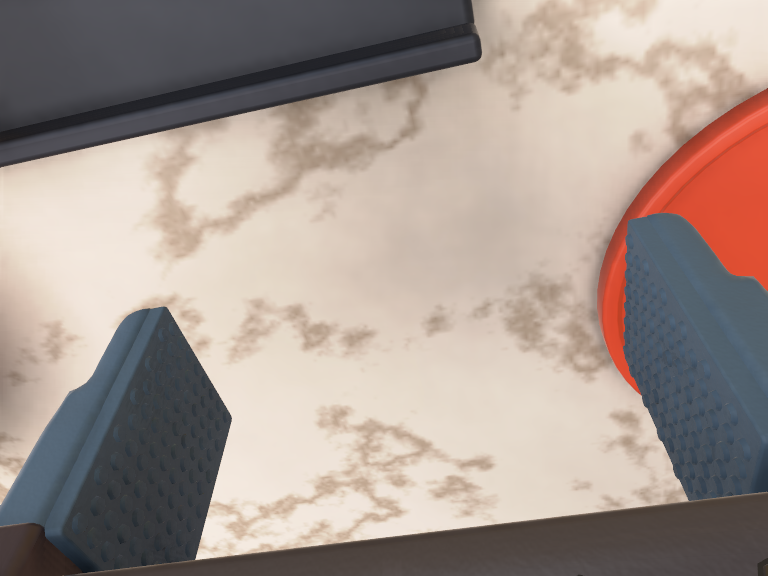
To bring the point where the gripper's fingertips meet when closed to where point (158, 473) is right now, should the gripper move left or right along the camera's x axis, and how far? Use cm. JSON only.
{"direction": "left", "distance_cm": 4.6}

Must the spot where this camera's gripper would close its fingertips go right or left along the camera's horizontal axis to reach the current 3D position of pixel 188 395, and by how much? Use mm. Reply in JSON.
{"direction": "left", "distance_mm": 46}

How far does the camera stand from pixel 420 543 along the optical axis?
64 millimetres

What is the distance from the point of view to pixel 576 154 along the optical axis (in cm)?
18.6

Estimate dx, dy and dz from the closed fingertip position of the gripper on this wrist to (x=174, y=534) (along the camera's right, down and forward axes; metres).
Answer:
(-0.044, 0.038, -0.017)

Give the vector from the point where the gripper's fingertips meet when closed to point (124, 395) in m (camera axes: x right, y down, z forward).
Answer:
(-0.051, 0.010, -0.025)

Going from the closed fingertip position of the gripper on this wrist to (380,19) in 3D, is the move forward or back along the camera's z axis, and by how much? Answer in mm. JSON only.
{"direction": "forward", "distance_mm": 21}

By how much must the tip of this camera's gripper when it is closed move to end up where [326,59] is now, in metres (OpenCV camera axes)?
(-0.019, -0.068, 0.022)

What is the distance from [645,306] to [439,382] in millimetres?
144

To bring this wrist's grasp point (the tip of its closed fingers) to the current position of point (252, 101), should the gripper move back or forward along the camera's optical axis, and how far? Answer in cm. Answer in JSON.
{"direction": "forward", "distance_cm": 2.1}

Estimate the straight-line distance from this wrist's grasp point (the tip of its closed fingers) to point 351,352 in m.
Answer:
0.111

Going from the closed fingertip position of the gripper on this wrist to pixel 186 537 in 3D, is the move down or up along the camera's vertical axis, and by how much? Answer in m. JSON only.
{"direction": "down", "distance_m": 0.040}

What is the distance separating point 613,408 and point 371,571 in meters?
0.215

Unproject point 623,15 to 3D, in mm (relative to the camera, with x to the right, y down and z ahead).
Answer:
(65, -74, 162)

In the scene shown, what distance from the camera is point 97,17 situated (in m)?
0.154

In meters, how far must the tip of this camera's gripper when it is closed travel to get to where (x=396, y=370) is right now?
0.116

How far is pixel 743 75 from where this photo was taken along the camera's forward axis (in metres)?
0.170

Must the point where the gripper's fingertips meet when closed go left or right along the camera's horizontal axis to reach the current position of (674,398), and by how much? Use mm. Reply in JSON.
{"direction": "right", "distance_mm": 46}

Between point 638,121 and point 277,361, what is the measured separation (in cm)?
15.9

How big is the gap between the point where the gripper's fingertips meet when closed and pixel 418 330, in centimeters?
10.1
